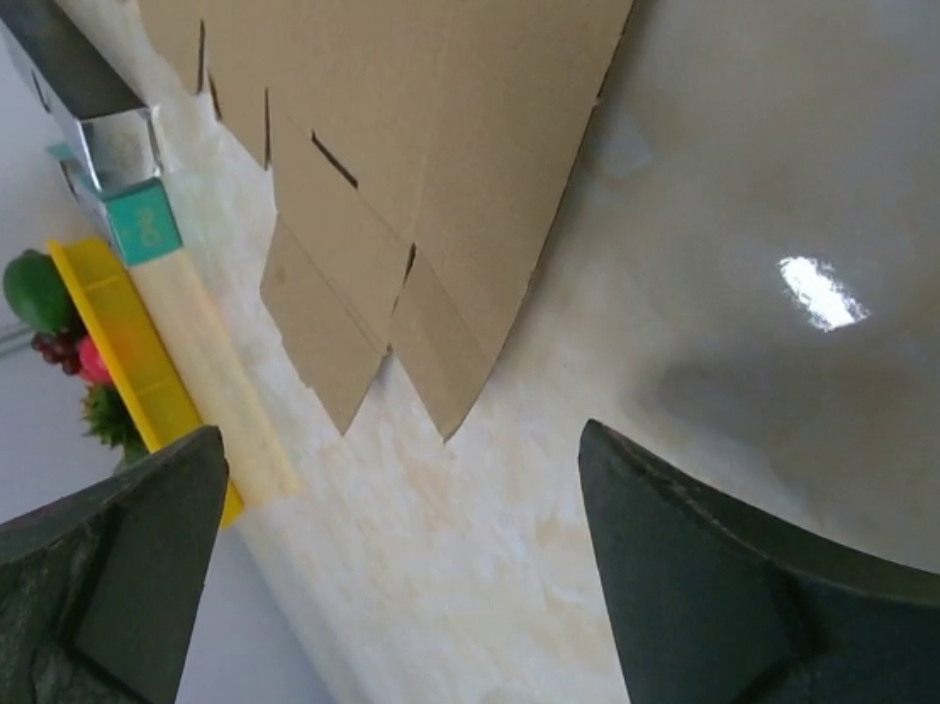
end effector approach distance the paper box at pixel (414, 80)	0.079 m
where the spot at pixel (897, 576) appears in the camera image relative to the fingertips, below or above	below
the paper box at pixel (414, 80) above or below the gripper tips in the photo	above
